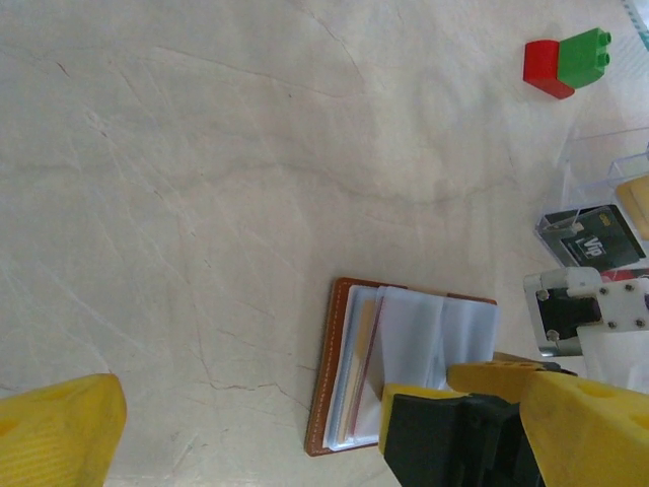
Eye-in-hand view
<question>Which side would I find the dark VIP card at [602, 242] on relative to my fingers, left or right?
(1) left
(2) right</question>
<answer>2</answer>
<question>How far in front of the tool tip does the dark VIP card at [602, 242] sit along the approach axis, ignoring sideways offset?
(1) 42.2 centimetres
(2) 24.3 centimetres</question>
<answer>2</answer>
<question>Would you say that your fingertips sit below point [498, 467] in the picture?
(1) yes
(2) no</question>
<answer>2</answer>
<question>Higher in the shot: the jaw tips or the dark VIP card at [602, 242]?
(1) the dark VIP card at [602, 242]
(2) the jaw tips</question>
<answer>1</answer>
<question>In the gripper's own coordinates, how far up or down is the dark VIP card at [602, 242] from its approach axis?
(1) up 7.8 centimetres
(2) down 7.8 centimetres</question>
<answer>2</answer>
